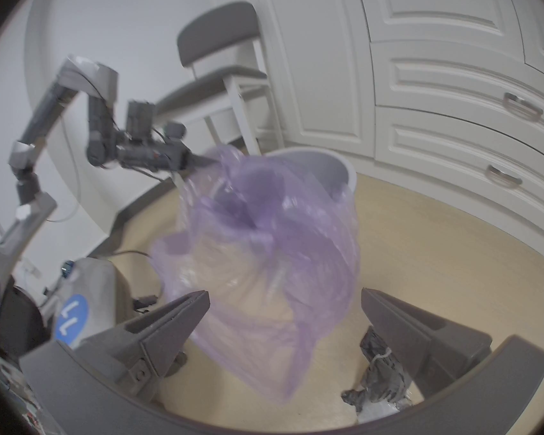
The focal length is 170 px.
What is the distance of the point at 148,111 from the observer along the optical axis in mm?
225

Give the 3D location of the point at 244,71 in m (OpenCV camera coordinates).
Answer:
(-0.077, -0.377, 0.336)

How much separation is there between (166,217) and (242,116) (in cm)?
68.5

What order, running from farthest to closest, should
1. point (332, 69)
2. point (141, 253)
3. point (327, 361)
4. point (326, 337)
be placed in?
1. point (141, 253)
2. point (332, 69)
3. point (326, 337)
4. point (327, 361)

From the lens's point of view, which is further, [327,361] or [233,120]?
[233,120]

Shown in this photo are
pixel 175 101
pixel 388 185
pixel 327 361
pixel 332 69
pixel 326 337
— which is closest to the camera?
pixel 327 361

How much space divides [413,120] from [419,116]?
0.063 ft

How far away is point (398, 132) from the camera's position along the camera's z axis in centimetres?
37.0

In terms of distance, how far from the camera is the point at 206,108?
0.36m

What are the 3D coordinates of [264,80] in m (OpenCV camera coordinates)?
(-0.037, -0.522, 0.515)

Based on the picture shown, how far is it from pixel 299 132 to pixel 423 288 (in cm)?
73.5

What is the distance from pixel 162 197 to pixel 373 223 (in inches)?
48.37

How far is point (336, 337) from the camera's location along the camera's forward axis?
0.26m

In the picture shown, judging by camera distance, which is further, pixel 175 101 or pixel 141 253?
pixel 141 253

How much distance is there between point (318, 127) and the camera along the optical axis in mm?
605

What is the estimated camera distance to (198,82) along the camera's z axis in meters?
0.31

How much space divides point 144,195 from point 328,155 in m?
1.19

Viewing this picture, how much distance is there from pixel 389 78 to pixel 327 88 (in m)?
0.22

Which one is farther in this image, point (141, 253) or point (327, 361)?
point (141, 253)

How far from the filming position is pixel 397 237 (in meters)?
0.36

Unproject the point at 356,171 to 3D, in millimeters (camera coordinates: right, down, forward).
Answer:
(340, -184, 601)

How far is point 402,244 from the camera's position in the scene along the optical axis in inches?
13.33

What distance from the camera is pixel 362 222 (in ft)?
1.42
